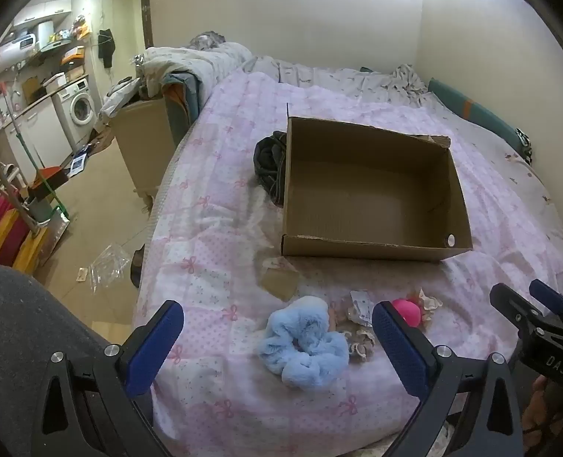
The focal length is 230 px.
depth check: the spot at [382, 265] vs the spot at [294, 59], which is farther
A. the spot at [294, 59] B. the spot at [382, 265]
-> A
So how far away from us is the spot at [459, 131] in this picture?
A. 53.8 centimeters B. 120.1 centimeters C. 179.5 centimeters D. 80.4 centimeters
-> D
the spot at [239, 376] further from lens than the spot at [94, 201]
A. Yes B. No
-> B
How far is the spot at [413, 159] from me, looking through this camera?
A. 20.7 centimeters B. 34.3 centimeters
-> B
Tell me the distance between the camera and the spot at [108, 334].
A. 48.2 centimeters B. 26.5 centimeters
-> A
